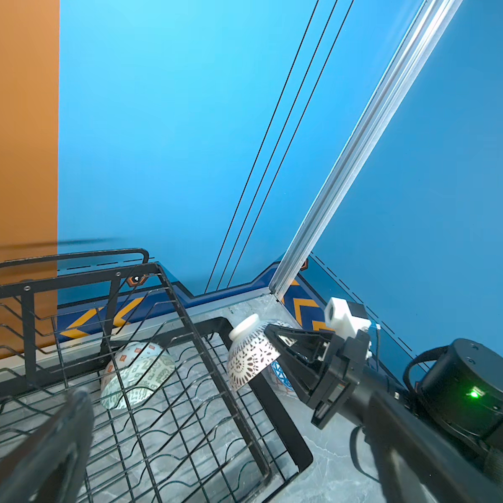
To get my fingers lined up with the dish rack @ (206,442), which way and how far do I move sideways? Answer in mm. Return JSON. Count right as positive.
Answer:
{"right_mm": -38}
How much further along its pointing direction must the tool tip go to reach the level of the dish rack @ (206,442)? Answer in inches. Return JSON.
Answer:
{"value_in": 8.5}
